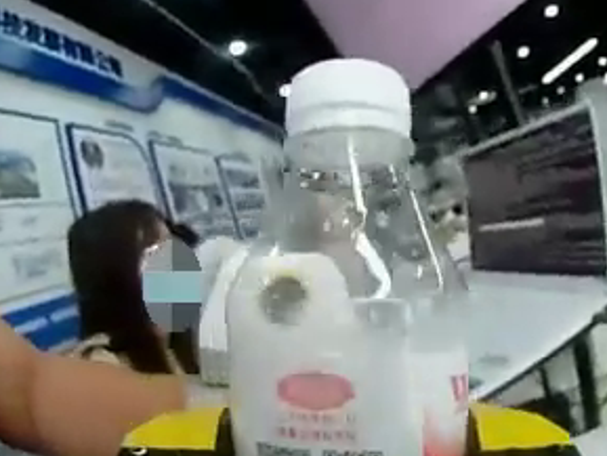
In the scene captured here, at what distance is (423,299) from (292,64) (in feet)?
14.77

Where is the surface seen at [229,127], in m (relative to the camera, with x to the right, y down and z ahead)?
(-0.688, -0.925, 4.009)

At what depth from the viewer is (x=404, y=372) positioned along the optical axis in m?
0.08

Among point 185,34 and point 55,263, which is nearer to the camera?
point 55,263

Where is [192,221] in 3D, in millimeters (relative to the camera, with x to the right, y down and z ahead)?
(-727, -38, 2845)

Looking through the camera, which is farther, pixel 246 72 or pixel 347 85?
pixel 246 72

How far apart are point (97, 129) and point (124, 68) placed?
0.64 meters

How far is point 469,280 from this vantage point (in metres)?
0.78

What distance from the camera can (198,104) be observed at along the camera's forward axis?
3.50 meters

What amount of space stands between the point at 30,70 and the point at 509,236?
6.559ft

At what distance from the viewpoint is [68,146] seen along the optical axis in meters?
1.84

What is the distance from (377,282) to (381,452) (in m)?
0.03

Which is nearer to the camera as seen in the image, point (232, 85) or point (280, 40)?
point (280, 40)

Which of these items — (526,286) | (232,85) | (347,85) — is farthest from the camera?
(232,85)

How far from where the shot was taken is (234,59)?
3.83 m

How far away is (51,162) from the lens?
5.561ft

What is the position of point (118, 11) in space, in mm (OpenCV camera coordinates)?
(-1230, -1379, 2471)

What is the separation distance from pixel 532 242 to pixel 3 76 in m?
1.94

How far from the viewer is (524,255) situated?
0.62m

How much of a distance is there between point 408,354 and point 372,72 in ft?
0.23

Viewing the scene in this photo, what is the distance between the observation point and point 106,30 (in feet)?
7.62

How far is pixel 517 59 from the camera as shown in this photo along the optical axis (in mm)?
4515

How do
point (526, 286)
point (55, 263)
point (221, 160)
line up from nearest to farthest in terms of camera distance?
point (526, 286) → point (55, 263) → point (221, 160)
